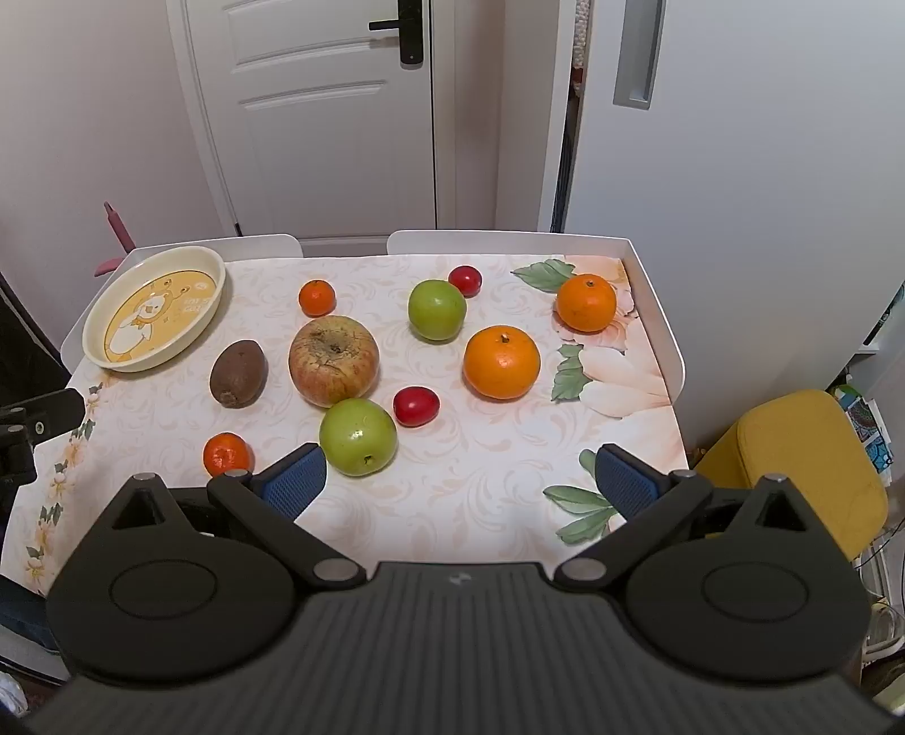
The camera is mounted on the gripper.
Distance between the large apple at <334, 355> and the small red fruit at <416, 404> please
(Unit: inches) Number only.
2.8
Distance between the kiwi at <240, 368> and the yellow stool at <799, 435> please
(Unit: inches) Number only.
37.6
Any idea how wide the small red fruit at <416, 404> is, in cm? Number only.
3.5
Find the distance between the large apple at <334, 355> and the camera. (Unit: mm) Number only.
301
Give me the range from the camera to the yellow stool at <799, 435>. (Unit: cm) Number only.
64.3
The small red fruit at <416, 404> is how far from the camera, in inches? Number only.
12.4
